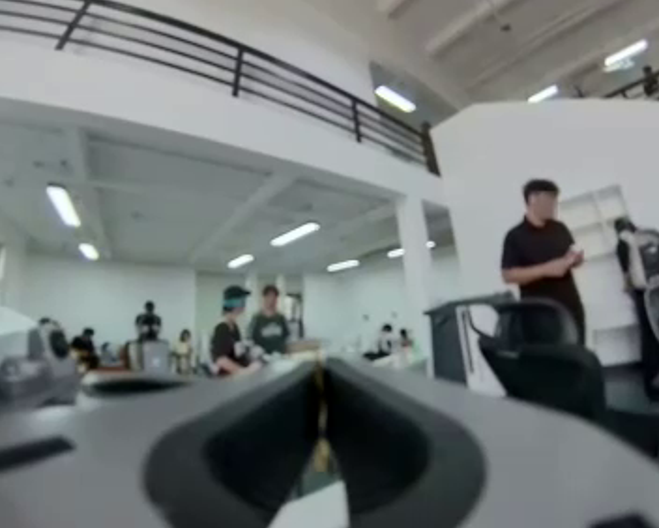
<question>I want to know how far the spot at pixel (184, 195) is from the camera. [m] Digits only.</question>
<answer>3.15</answer>
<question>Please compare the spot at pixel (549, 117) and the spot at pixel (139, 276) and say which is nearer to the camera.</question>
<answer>spot at pixel (549, 117)</answer>
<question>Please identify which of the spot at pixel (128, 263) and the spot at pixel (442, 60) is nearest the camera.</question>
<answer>spot at pixel (442, 60)</answer>
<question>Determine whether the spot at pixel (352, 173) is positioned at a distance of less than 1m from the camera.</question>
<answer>no</answer>
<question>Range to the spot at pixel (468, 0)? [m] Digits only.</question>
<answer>3.55</answer>
